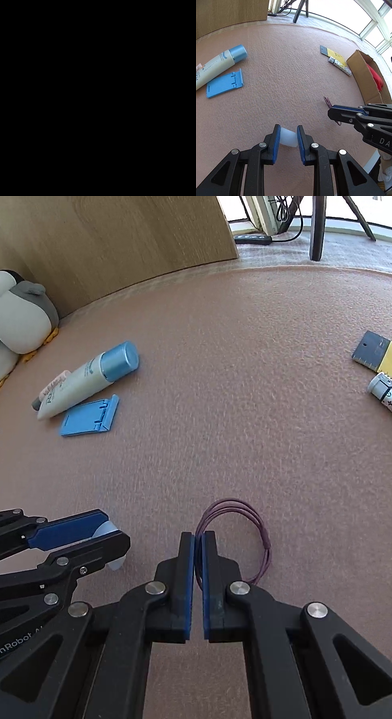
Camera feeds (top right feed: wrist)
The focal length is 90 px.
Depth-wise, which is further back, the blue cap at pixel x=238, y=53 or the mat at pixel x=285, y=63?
the mat
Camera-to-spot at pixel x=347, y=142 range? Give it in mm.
176 mm
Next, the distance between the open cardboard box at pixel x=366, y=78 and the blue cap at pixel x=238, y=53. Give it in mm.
342 mm
